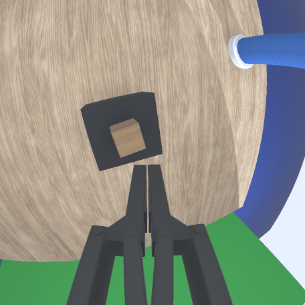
Q1. Say the depth of the spot at [184, 39].
(A) 1.04 m
(B) 0.39 m
(C) 0.24 m
(D) 0.64 m
A1. (C)

Q2. what is distance of the spot at [183, 131] to the camera
(A) 0.20 m
(B) 0.32 m
A2. (B)

Q3. Please report the distance between the lens and the block at [128, 137].
(A) 0.18 m
(B) 0.13 m
A3. (A)

Q4. How far is the box at [116, 115] from me, looking through this camera?
(A) 0.40 m
(B) 1.64 m
(C) 0.20 m
(D) 0.81 m
A4. (C)

Q5. Find the distance between the spot at [241, 92] and the camera.
(A) 0.61 m
(B) 0.33 m
A5. (B)

Q6. Tell me the distance from the camera to the spot at [178, 73].
(A) 0.13 m
(B) 0.19 m
(C) 0.27 m
(D) 0.09 m
A6. (C)

Q7. Find the distance between the block at [128, 137] and the box at [116, 115].
(A) 0.06 m
(B) 0.04 m
(C) 0.03 m
(D) 0.09 m
A7. (B)

Q8. Out of the spot at [118, 215] and the spot at [50, 37], which one is the farther away?
(A) the spot at [50, 37]
(B) the spot at [118, 215]
A8. (B)

